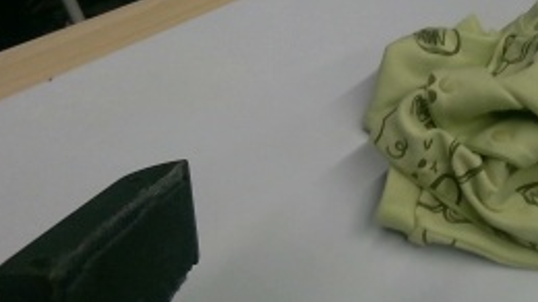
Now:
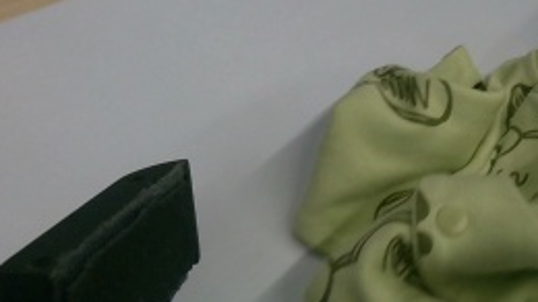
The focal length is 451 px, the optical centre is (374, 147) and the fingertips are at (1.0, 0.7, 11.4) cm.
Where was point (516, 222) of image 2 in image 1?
[483, 83]
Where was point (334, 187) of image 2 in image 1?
[386, 94]
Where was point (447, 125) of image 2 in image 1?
[458, 55]
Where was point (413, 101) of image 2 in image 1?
[435, 42]
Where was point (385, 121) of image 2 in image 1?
[418, 54]
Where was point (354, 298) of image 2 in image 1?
[396, 130]
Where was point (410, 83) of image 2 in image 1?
[434, 34]
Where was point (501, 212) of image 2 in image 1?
[476, 80]
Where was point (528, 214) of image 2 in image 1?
[491, 79]
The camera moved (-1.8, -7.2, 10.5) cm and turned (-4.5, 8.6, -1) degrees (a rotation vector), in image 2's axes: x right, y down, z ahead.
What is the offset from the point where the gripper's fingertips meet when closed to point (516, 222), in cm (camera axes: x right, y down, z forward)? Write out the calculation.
Same point in image 1: (483, 83)
Lens distortion: small
Corrected for the turn = (483, 83) rotated by (4.5, -8.6, 1) degrees = (416, 50)
Shift in y = 50 - 222 = -172 px
Pixels from centre = 50 - 147 = -97 px
Depth = (focal length * move down - pixels from centre * move ahead) / shift = (451 * (-7.2) - (-97) * 10.5) / (-172) = (-3247.2 - (-1018.5)) / (-172) = -2228.7 / (-172) = 13.0 cm
Right of the camera = (x - centre x) * depth / focal length = (516 - 374) * 13.0 / 451 = 4.1 cm
Down from the camera = (y - centre y) * depth / focal length = (222 - 147) * 13.0 / 451 = 2.2 cm
Offset = (right, down, depth) - fingertips = (4.1, 2.2, 13.0) - (1.0, 0.7, 11.4) = (3.1, 1.5, 1.6) cm
Between the fingers? no
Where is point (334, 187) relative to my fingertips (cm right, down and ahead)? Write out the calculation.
Same point in image 1: (386, 94)
Lens distortion: small
Corrected for the turn = (386, 94) rotated by (4.5, -8.6, 1) degrees = (319, 57)
Shift in y = 57 - 187 = -130 px
Pixels from centre = 57 - 147 = -90 px
Depth = (focal length * move down - pixels from centre * move ahead) / shift = (451 * (-7.2) - (-90) * 10.5) / (-130) = (-3247.2 - (-945)) / (-130) = -2302.2 / (-130) = 17.7 cm
Right of the camera = (x - centre x) * depth / focal length = (334 - 374) * 17.7 / 451 = -1.6 cm
Down from the camera = (y - centre y) * depth / focal length = (187 - 147) * 17.7 / 451 = 1.6 cm
Offset = (right, down, depth) - fingertips = (-1.6, 1.6, 17.7) - (1.0, 0.7, 11.4) = (-2.6, 0.9, 6.3) cm
Between the fingers? no
